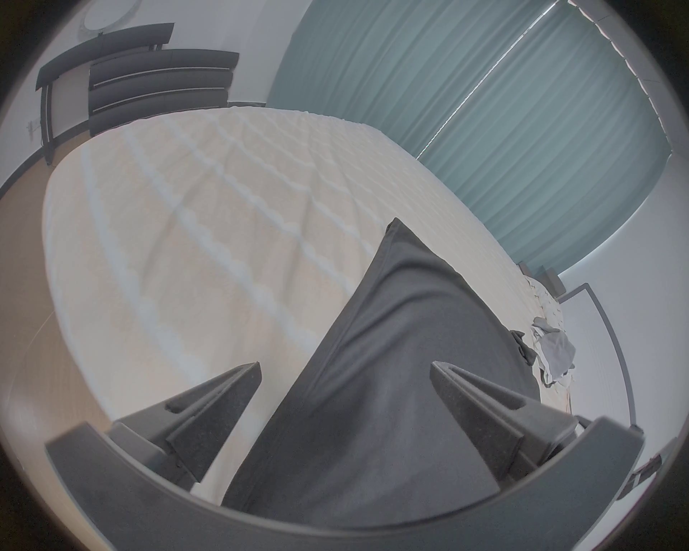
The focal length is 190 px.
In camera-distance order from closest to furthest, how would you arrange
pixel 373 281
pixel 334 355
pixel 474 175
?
pixel 334 355
pixel 373 281
pixel 474 175

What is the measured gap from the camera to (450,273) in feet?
1.05

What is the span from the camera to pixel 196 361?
0.331 ft

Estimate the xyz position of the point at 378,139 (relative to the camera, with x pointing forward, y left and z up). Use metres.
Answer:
(0.828, -0.178, 0.713)

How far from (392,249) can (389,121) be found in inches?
61.11

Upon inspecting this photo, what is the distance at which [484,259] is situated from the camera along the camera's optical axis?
0.58 m

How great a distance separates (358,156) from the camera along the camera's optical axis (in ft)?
1.55

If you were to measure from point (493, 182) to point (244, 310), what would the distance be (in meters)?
1.76

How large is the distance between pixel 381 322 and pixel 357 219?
0.17 m

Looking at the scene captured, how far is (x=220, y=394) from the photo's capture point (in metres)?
0.06

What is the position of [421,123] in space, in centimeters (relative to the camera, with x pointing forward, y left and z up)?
(111.7, -59.5, 116.6)

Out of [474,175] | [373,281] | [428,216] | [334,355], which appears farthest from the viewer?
[474,175]

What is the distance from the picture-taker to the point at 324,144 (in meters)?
0.41

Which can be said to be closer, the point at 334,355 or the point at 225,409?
the point at 225,409

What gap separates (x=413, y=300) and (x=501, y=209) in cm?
165.0

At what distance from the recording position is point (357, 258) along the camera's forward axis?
0.768 feet

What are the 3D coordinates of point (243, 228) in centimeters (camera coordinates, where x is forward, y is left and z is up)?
(17.4, 10.3, 4.9)

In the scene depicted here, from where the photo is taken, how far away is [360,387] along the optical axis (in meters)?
0.14

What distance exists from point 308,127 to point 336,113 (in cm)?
136.5

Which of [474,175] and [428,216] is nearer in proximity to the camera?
[428,216]

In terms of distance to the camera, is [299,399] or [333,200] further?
[333,200]

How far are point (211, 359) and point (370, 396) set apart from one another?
12.8 centimetres

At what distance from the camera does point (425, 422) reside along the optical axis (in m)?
0.15
